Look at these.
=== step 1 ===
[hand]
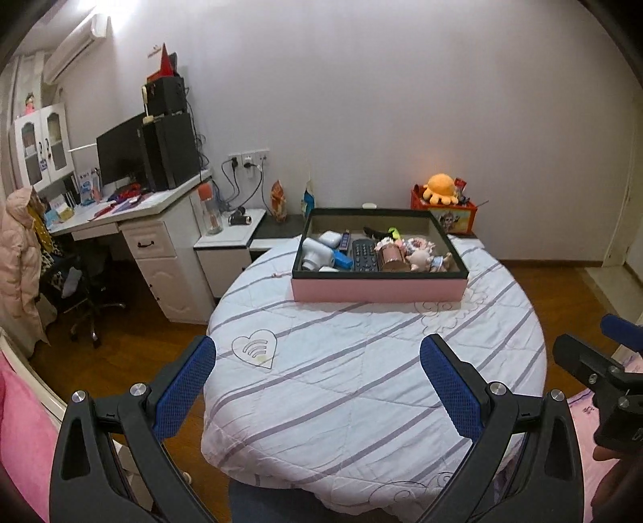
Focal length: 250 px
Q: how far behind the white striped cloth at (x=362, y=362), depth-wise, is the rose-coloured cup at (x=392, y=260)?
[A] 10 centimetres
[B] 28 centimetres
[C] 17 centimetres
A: A
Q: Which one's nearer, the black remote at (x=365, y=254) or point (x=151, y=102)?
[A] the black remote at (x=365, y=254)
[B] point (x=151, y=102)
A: A
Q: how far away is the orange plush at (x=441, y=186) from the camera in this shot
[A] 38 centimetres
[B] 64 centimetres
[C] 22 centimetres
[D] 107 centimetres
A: D
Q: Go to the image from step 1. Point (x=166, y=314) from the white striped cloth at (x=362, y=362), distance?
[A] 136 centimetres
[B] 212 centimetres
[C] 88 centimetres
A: A
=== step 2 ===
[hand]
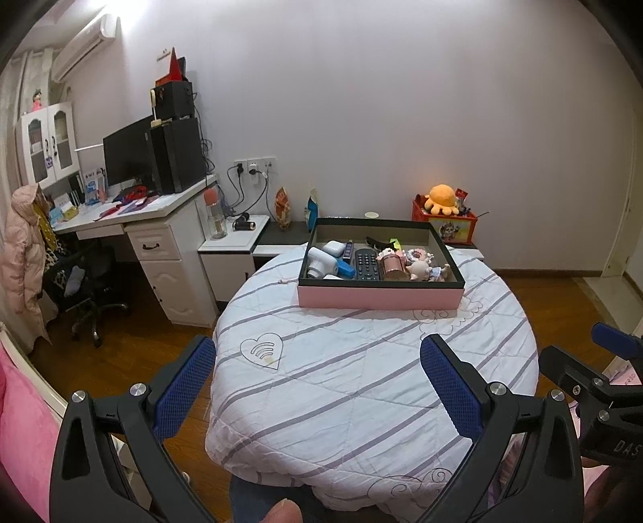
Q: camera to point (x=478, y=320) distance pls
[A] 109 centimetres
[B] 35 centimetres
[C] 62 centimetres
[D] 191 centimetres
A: B
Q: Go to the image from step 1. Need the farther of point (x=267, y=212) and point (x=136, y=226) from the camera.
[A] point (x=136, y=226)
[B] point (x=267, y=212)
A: B
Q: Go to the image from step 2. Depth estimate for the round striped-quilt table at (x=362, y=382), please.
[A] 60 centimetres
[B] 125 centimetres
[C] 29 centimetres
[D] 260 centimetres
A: C
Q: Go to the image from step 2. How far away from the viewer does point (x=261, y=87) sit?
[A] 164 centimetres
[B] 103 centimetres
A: B
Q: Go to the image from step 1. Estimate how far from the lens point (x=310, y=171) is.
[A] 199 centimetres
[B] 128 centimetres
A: B
